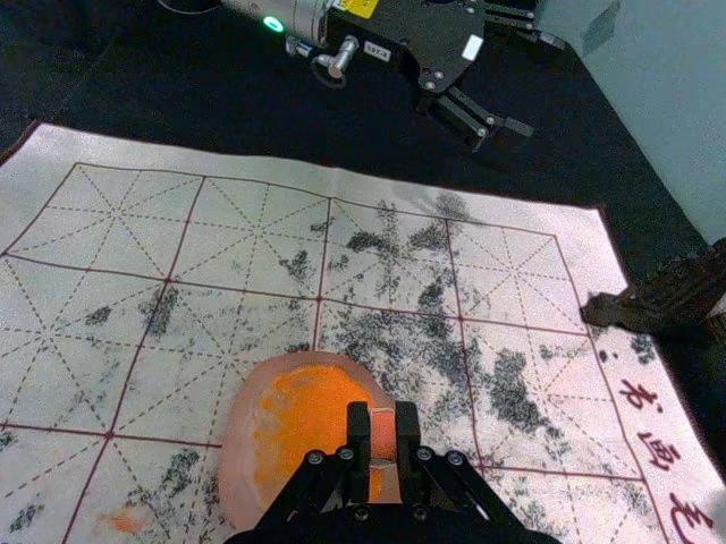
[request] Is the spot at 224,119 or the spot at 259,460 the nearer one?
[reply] The spot at 259,460.
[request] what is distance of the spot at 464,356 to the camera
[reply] 29.2 cm.
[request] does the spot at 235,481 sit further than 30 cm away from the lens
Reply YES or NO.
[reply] NO.
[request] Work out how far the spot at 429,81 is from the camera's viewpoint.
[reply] 26.8 cm.
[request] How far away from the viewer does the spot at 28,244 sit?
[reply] 28.6 cm.
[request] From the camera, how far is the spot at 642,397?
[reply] 29.5 cm.
